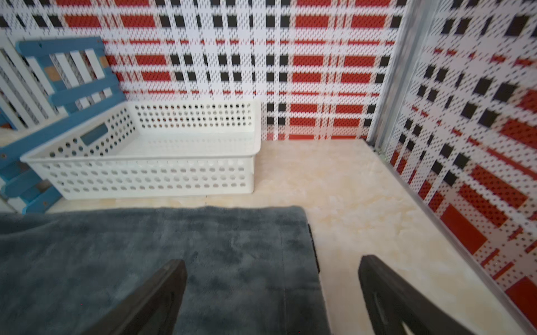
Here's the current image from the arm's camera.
How far off are the gripper fingertips from the grey plush in m?
Answer: about 0.277 metres
